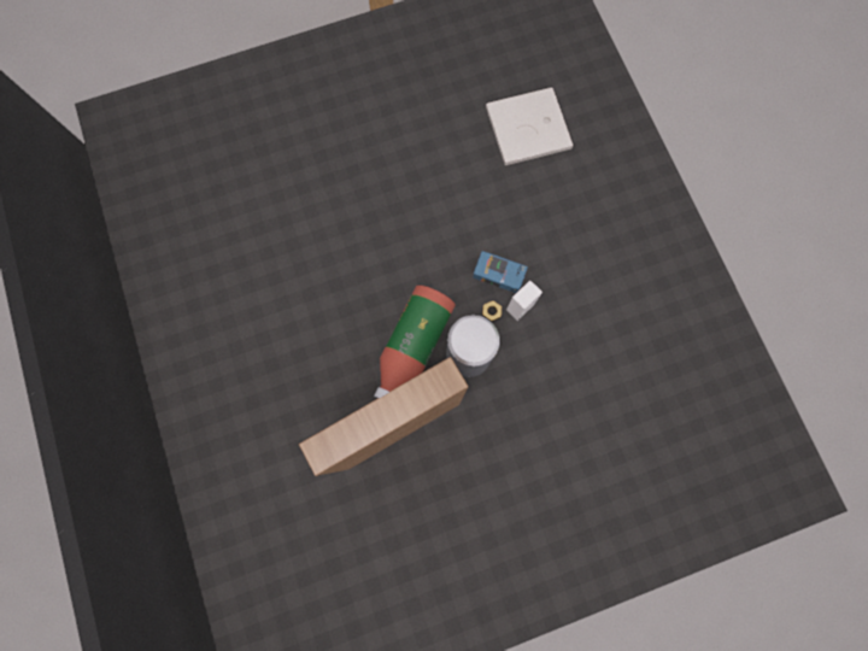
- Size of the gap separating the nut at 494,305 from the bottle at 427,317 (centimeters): 4.6
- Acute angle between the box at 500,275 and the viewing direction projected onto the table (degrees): 69
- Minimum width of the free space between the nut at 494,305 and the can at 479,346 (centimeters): 2.8
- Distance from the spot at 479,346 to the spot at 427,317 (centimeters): 10.3
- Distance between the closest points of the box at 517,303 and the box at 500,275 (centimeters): 0.6
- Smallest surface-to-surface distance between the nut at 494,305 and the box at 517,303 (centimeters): 1.0
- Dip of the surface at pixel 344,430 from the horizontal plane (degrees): 0
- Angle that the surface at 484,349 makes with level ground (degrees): 0
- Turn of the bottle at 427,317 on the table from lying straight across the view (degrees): 64
